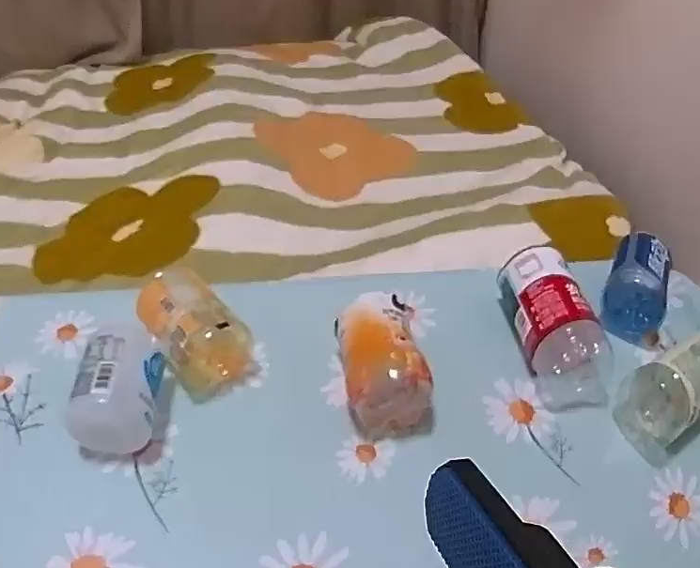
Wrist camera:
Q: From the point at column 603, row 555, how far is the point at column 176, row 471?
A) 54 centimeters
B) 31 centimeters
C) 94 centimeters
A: B
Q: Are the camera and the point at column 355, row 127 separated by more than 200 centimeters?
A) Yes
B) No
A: B
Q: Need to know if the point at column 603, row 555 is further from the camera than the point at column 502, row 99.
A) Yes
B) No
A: B
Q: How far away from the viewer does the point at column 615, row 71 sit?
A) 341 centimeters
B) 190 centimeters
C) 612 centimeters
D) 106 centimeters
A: D
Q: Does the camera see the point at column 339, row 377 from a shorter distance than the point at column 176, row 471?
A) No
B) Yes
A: A
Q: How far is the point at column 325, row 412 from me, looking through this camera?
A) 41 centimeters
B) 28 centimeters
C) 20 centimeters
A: A
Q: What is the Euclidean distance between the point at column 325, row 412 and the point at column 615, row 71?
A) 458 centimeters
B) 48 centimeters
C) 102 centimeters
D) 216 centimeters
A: C
